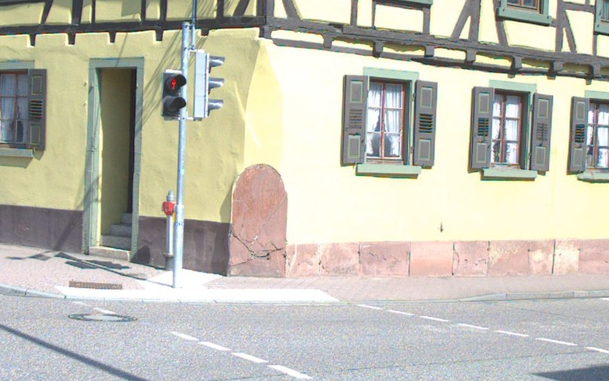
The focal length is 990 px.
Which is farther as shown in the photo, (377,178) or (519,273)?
(519,273)

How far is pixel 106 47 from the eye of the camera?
18.1m

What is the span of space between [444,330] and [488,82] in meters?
7.38

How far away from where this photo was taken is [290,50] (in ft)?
52.4

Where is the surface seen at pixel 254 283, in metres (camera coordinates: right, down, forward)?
(-0.75, 1.33, 14.92)

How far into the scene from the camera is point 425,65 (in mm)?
17175

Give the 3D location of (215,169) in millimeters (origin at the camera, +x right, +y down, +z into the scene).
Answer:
(-1423, -326, 15919)

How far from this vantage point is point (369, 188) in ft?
54.2

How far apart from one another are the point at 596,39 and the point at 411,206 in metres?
5.03

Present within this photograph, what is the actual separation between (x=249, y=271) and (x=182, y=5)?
455cm

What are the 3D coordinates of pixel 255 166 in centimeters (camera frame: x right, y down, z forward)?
(-77, -37, 1556)

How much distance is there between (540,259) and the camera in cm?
1900

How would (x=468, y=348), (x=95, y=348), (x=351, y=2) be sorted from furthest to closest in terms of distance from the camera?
(x=351, y=2), (x=468, y=348), (x=95, y=348)

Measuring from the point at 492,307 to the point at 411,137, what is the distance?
387 centimetres

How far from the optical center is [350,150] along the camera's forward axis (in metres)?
16.4

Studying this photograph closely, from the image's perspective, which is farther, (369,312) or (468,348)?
(369,312)

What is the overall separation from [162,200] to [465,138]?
18.0 ft

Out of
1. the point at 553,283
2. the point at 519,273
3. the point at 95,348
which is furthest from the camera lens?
the point at 519,273

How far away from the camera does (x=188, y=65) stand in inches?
673

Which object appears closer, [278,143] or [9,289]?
[9,289]

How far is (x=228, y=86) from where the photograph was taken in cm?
1458

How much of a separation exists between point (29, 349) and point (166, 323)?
2288 millimetres

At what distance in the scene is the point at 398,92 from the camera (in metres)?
17.1
